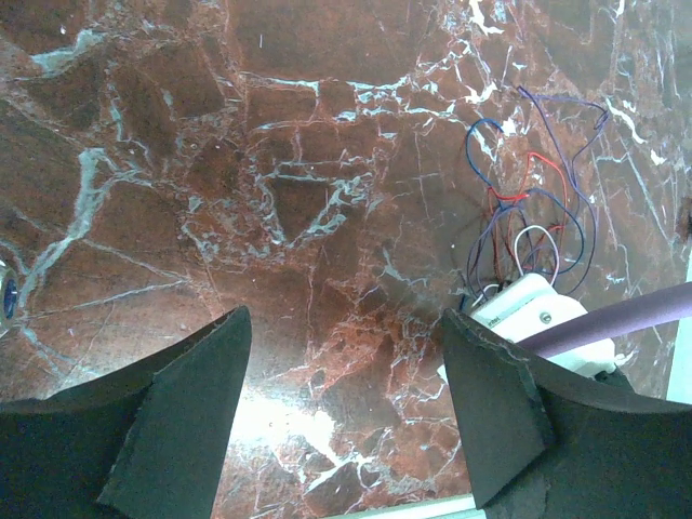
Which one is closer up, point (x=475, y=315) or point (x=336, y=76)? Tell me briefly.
Point (x=475, y=315) is closest.
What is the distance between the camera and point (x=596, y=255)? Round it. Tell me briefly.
48 cm from the camera.
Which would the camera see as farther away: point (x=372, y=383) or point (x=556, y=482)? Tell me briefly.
Point (x=372, y=383) lies farther out.
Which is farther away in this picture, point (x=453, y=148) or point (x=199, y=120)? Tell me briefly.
Point (x=453, y=148).
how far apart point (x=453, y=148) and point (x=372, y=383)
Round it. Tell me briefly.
My estimate is 19 cm.
